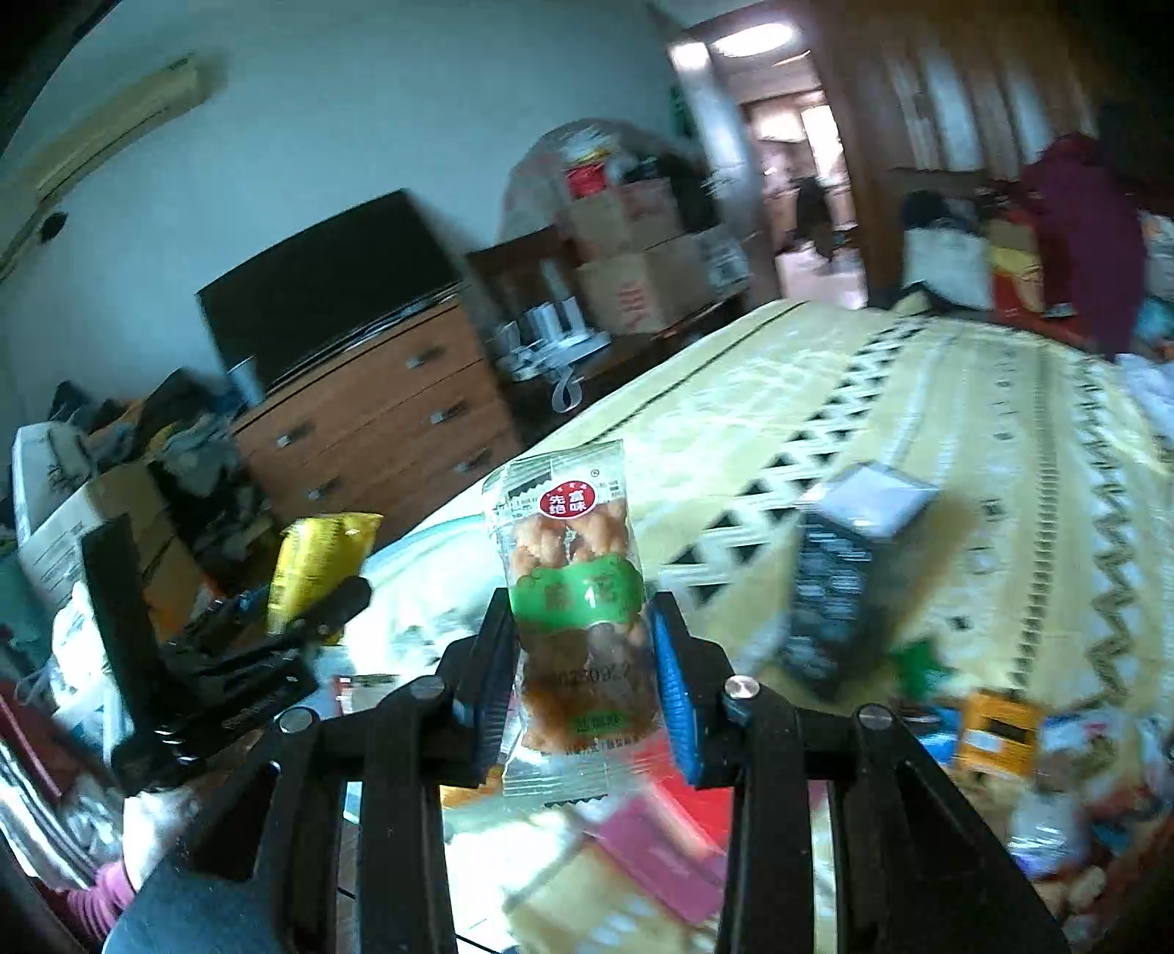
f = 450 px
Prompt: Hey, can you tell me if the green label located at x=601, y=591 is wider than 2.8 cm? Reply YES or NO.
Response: NO.

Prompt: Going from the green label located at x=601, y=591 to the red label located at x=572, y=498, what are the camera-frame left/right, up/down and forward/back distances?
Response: Left 0.7 cm / up 2.3 cm / forward 0.9 cm.

